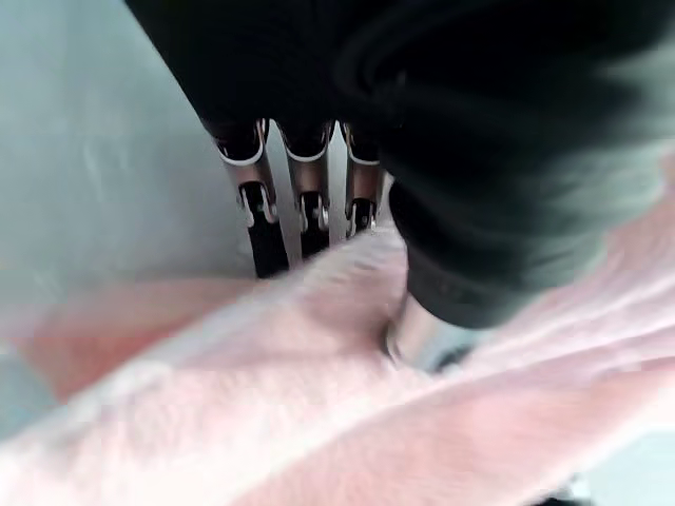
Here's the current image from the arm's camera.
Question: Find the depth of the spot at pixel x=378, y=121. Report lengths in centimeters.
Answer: The camera is 6.4 cm from the spot at pixel x=378, y=121.

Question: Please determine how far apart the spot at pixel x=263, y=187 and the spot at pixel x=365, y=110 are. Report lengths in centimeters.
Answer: That's roughly 7.2 cm.

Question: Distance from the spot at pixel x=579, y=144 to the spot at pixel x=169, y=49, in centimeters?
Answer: Roughly 7.8 cm in a straight line.

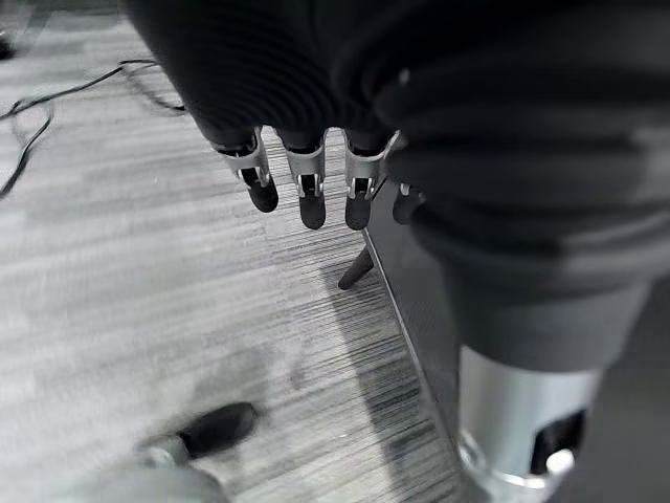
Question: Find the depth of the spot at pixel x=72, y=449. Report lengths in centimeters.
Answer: The camera is 47.4 cm from the spot at pixel x=72, y=449.

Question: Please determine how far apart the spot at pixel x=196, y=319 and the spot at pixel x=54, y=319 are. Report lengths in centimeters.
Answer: That's roughly 21.0 cm.

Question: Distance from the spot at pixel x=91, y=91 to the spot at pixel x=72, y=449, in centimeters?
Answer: Roughly 65.1 cm in a straight line.

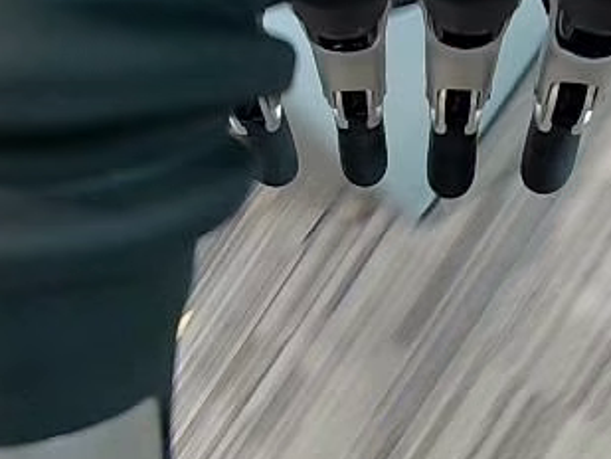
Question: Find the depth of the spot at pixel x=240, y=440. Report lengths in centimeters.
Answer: The camera is 82.7 cm from the spot at pixel x=240, y=440.

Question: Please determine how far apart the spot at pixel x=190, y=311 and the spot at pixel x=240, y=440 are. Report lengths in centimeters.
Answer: That's roughly 23.2 cm.

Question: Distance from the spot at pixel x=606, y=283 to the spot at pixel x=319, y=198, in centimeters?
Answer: Roughly 43.3 cm in a straight line.

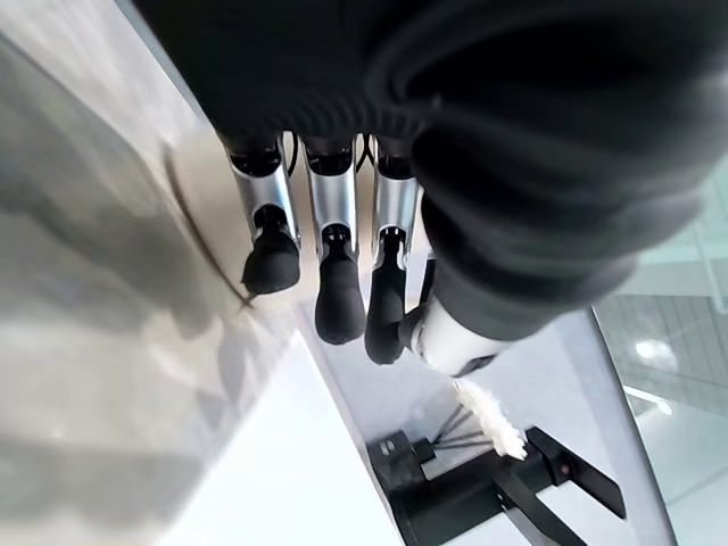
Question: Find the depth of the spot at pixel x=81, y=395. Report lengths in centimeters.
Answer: The camera is 10.0 cm from the spot at pixel x=81, y=395.

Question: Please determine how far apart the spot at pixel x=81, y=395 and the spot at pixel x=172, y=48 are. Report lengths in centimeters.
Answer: That's roughly 9.5 cm.

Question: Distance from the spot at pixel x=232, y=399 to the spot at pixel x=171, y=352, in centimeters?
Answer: Roughly 5.2 cm in a straight line.

